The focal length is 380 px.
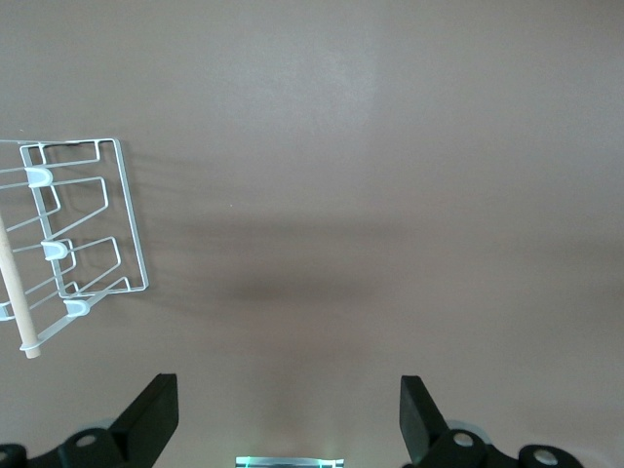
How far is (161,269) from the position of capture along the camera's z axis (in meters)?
0.579

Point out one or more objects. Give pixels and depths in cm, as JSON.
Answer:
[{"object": "rack", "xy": [56, 251], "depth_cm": 41.1}]

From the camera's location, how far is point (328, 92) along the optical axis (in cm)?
51.7

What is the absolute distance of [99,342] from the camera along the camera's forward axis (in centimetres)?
60.9

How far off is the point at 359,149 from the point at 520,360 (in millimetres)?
449

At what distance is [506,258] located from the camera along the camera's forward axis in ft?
1.928

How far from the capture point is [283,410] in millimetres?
652

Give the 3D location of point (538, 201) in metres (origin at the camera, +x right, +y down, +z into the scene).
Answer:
(0.337, -0.056, 0.565)

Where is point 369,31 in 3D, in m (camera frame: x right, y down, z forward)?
(0.072, -0.274, 0.498)

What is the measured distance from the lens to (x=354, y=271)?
58.7 cm

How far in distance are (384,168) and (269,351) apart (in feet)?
1.131

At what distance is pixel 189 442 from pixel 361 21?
726mm

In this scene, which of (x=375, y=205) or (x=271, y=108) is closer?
(x=271, y=108)

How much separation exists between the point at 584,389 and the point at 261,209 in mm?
636

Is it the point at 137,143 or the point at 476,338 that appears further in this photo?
the point at 476,338

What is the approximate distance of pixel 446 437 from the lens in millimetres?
105

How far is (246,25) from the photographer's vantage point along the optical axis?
0.493 metres
